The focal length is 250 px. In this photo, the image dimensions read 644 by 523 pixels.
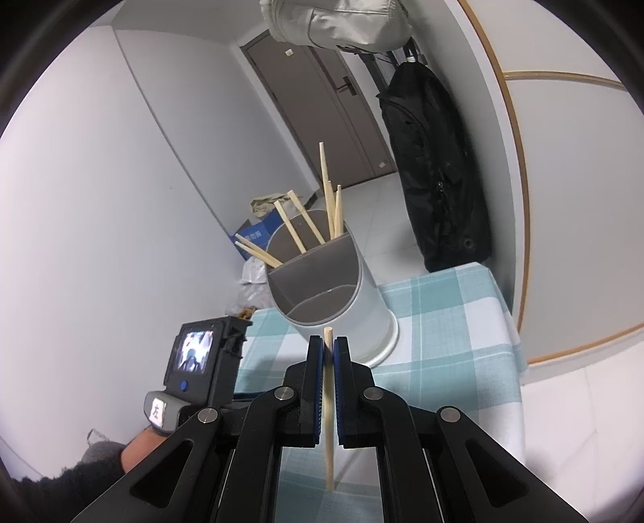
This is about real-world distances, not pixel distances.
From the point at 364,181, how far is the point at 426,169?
2254mm

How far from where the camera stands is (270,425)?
63 mm

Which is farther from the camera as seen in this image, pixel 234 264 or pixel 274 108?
pixel 274 108

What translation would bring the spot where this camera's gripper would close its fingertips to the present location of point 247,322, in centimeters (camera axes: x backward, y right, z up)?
(-9.8, -7.9, -0.5)

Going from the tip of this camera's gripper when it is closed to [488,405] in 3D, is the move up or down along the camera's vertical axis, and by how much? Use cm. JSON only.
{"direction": "down", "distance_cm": 8.5}

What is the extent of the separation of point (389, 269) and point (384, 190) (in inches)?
44.57

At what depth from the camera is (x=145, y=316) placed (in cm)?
89.5

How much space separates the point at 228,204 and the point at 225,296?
24.23 inches

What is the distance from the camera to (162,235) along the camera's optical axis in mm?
1034

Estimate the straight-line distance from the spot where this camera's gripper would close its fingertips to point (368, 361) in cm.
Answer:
17.1

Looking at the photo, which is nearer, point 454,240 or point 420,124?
point 420,124

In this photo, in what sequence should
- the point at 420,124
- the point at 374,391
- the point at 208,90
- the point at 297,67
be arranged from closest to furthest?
the point at 374,391
the point at 420,124
the point at 208,90
the point at 297,67

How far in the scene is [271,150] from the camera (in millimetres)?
2039

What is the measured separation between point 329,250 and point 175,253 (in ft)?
3.77

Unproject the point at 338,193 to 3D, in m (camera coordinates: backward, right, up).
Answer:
(-0.253, 0.010, 0.090)

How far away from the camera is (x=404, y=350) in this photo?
285mm

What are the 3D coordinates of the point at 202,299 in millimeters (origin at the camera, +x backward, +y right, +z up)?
(-1204, -677, -112)

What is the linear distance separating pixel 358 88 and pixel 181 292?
2.21m

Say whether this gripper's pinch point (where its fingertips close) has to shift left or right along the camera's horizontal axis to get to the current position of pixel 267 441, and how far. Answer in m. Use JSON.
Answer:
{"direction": "left", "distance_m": 0.018}

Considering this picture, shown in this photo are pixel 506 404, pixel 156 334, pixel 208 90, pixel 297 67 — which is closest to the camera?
pixel 506 404

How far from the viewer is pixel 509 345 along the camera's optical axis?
0.21 m

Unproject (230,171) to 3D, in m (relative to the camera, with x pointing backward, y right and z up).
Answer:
(-1.544, -0.698, 0.763)

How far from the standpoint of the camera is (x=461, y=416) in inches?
2.48

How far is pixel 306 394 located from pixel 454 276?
32.3cm

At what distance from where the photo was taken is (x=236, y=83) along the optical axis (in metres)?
1.67

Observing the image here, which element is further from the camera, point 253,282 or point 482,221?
point 253,282

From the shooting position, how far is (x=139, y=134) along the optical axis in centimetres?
88.3
